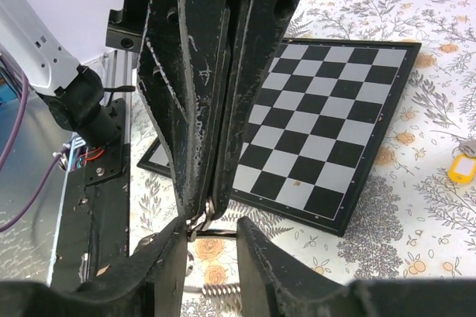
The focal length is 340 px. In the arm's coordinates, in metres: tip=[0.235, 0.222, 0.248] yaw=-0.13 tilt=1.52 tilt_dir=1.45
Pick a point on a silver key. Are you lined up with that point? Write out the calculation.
Silver key: pixel (474, 148)
Going straight down, the gripper lands at: (211, 222)
Error right in the picture ≈ 0.230 m
Error up in the picture ≈ 0.180 m
Picture right, in the arm's axes = (cos(yaw), sin(yaw)) = (cos(-0.13), sin(-0.13)) = (0.992, -0.130)
Picture up, in the arm's axes = (-sin(yaw), cos(yaw)) = (0.130, 0.992)
Move = error right * picture right + error up * picture up = 0.230 * (0.992, -0.130) + 0.180 * (0.130, 0.992) = (0.252, 0.149) m
Goal = tip + move = (0.235, 0.222) + (0.252, 0.149) = (0.487, 0.371) m
Length of the move = sqrt(0.252^2 + 0.149^2) = 0.293 m
Lined up (within 0.02 m)? 0.293 >= 0.02, so no
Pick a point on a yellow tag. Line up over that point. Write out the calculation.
Yellow tag: pixel (462, 171)
Going straight down, the gripper lands at: (211, 222)
Error right in the picture ≈ 0.208 m
Error up in the picture ≈ 0.153 m
Picture right, in the arm's axes = (cos(yaw), sin(yaw)) = (cos(-0.13), sin(-0.13)) = (0.992, -0.130)
Picture up, in the arm's axes = (-sin(yaw), cos(yaw)) = (0.130, 0.992)
Move = error right * picture right + error up * picture up = 0.208 * (0.992, -0.130) + 0.153 * (0.130, 0.992) = (0.226, 0.125) m
Goal = tip + move = (0.235, 0.222) + (0.226, 0.125) = (0.461, 0.347) m
Length of the move = sqrt(0.226^2 + 0.125^2) = 0.258 m
Already lined up (within 0.02 m)? 0.258 >= 0.02, so no
